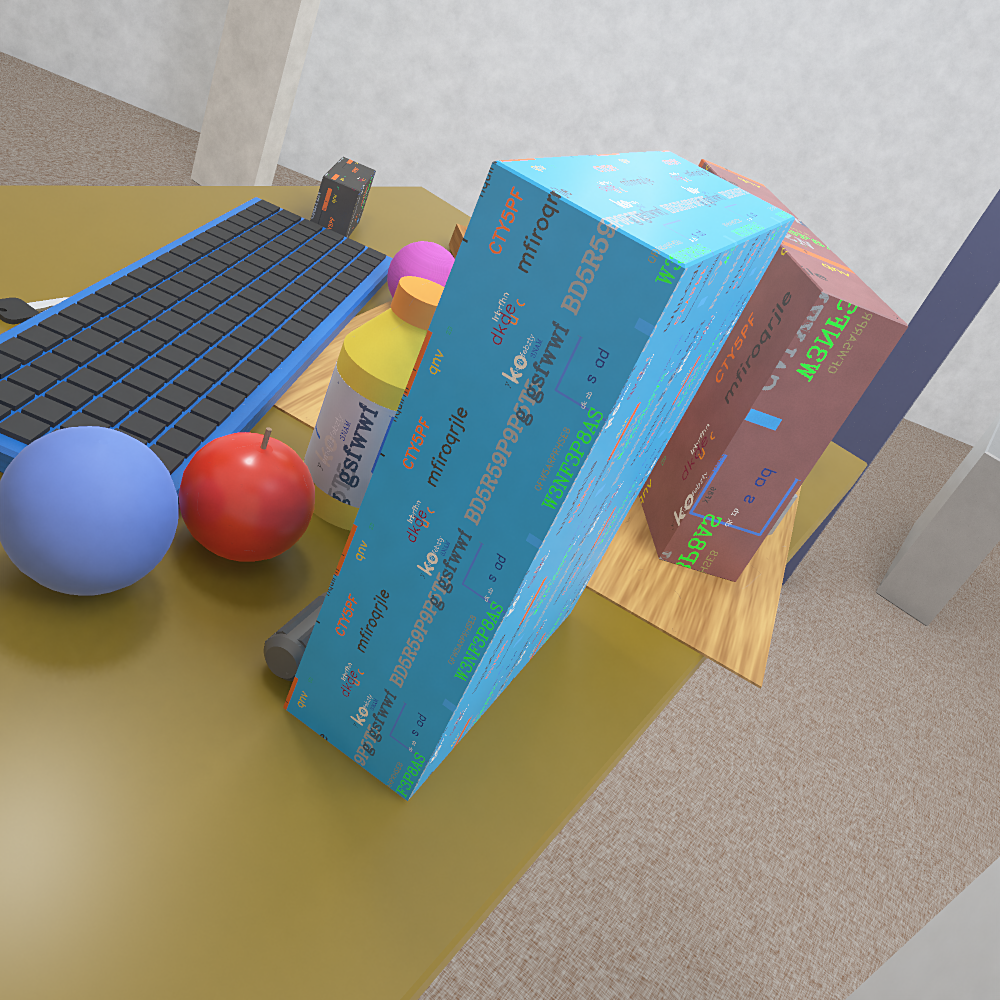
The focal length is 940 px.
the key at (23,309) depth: 528 millimetres
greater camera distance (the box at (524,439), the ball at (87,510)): the ball
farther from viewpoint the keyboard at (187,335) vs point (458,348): the keyboard at (187,335)
